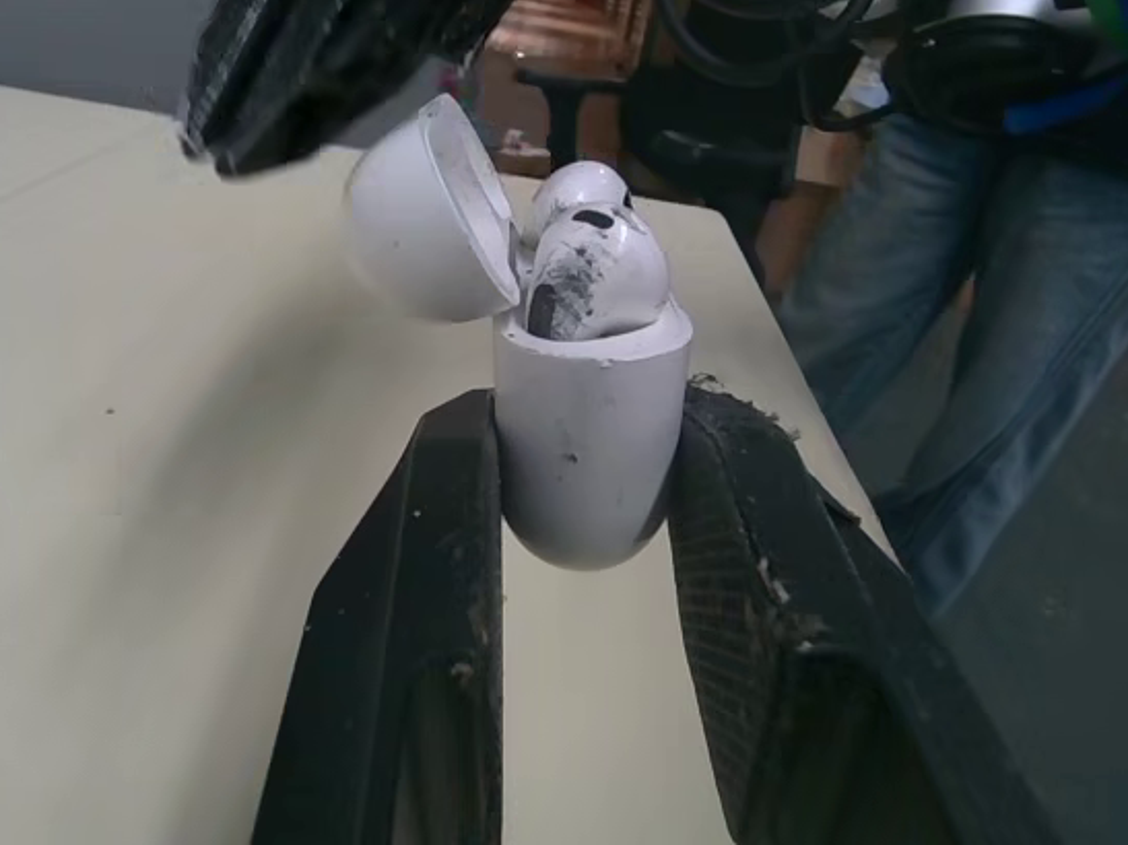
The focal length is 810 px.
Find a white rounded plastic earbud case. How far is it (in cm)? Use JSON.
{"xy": [588, 411], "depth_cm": 7.6}
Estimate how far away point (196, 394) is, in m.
0.271
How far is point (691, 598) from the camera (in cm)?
7.8
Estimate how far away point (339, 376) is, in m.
0.293
